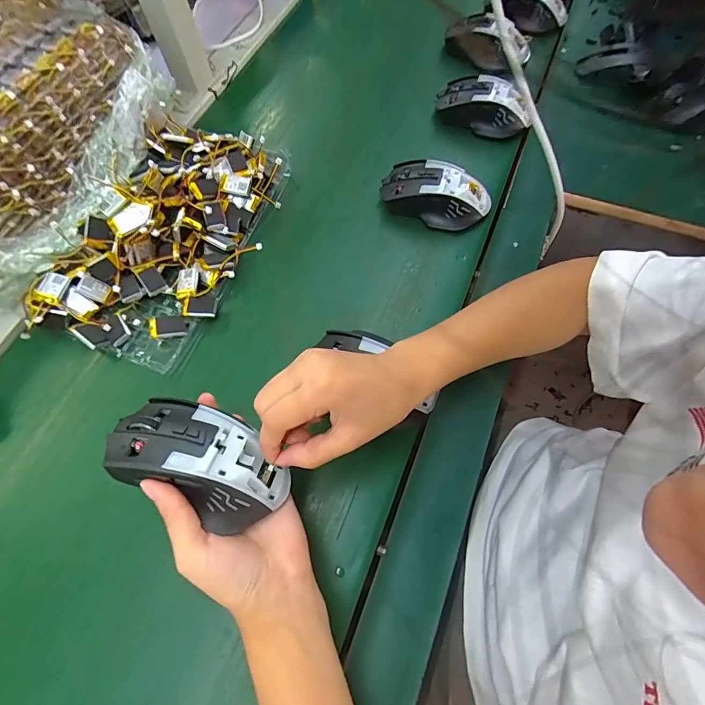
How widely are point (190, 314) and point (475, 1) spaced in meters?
0.676

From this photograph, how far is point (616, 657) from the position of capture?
0.280 metres

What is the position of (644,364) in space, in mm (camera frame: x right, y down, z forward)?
(232, 10, 323)

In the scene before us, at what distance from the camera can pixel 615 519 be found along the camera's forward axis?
1.049 ft

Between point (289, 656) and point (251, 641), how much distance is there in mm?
25

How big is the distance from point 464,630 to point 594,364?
310mm

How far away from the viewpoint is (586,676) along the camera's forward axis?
317mm

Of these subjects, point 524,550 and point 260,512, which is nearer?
point 260,512

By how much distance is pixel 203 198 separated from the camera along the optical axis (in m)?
0.426

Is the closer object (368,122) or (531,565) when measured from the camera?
(531,565)

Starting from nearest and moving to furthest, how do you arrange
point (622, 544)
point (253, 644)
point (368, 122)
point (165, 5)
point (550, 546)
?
point (253, 644), point (622, 544), point (550, 546), point (165, 5), point (368, 122)

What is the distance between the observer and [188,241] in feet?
1.380

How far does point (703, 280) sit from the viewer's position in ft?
0.885

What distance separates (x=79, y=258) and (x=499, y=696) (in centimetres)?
58.8

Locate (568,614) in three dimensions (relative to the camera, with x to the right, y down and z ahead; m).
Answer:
(0.190, 0.231, 0.357)

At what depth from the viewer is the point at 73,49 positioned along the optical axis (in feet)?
1.299

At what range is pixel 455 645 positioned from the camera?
1.427 feet

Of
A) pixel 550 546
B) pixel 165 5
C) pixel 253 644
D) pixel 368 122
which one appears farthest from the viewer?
pixel 368 122

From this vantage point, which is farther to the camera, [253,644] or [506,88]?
[506,88]

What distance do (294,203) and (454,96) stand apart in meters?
0.240

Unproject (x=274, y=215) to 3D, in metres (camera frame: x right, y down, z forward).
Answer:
(-0.086, -0.151, 0.448)

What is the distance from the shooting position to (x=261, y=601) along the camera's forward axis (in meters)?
0.232

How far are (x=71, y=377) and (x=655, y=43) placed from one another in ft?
2.680
